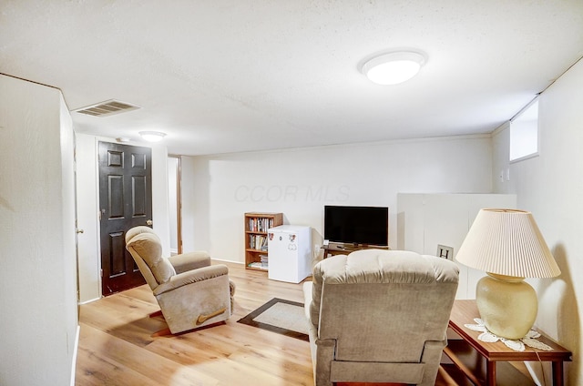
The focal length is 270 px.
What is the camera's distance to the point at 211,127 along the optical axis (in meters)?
3.09

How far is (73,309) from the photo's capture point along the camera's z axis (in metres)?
2.34

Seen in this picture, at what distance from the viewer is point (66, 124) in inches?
85.0

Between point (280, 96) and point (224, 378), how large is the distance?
2199 millimetres

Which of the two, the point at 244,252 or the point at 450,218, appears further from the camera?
the point at 244,252

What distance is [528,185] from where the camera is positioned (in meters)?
2.18

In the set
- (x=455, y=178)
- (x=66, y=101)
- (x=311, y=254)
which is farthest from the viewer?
(x=311, y=254)

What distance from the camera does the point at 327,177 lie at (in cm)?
451

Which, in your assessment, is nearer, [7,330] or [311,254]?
[7,330]

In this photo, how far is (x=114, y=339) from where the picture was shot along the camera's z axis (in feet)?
8.38

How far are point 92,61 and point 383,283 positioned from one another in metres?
1.99

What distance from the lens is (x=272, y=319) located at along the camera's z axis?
297 centimetres

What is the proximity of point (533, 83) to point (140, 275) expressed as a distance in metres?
4.87

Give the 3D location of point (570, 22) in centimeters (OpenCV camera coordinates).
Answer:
(119, -73, 114)

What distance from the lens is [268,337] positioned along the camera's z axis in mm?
2600

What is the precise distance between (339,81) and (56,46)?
1.54 m

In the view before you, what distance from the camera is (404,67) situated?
145 cm

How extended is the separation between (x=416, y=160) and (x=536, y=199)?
6.39 feet

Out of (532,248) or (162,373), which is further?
(162,373)

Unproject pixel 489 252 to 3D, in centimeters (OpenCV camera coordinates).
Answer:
(123, 37, 166)

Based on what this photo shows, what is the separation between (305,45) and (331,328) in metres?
1.53

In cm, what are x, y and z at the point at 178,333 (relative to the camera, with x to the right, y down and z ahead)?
(-113, 140, 264)

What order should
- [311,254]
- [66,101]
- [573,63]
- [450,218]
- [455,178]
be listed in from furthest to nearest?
[311,254] > [455,178] > [450,218] > [66,101] > [573,63]
